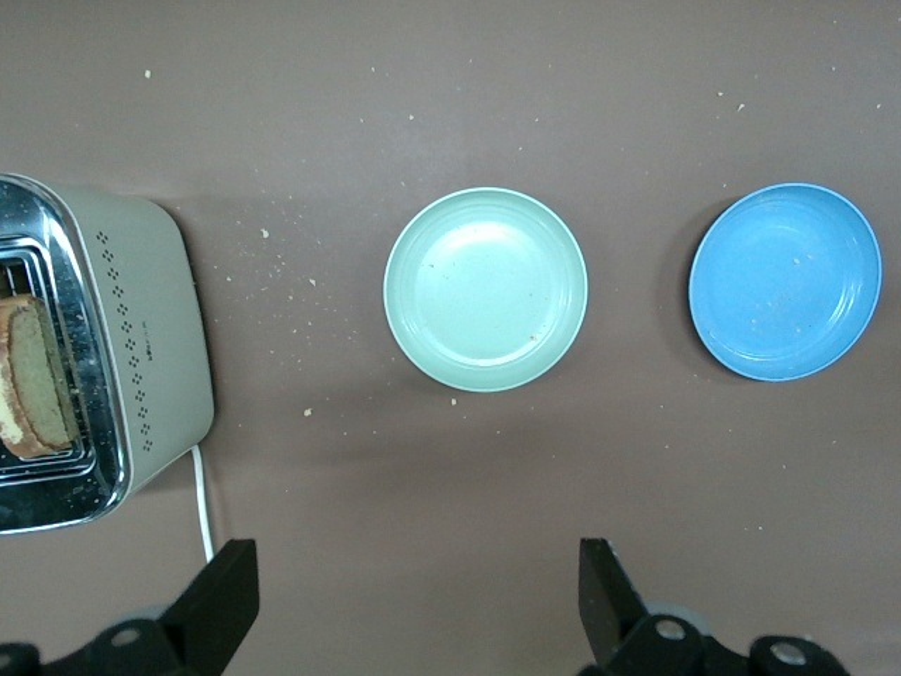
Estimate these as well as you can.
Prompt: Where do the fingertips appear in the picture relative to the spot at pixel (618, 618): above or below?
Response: above

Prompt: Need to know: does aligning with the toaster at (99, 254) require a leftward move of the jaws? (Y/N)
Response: Y

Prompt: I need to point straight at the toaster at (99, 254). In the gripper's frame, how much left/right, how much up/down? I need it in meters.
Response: 0.241 to the left, then 0.106 up

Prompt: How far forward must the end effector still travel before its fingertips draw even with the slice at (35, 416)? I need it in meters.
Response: 0.179

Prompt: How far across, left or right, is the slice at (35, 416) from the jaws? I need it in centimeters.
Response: 25.6 to the left

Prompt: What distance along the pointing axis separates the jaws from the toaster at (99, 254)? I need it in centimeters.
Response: 22.7

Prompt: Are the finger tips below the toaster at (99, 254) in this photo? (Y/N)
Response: Y

